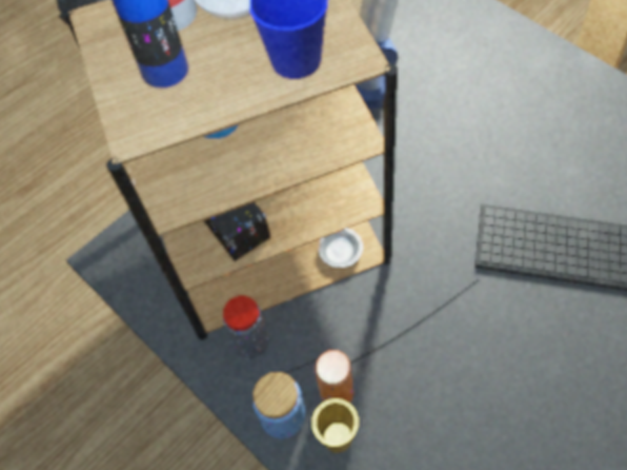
From the viewpoint of this photo, the cup at (286, 10) is 2.9 ft away.
Of the jar at (279, 406) and the bottle at (141, 4), the shallower in depth is the bottle.
Along the camera's viewing axis, the point at (618, 99) is 5.0 ft out.
In the real scene, the jar at (279, 406) and the cup at (286, 10) are separated by 1.9 ft, point to point.
The range from the camera to the point at (330, 255) is 4.5 ft.
Between the point at (380, 25) and the point at (349, 113), the one that comes first in depth is the point at (349, 113).
Looking through the camera, the point at (584, 244) is about 4.4 ft away.
Seen from the camera, the point at (553, 271) lies at a depth of 4.3 ft.
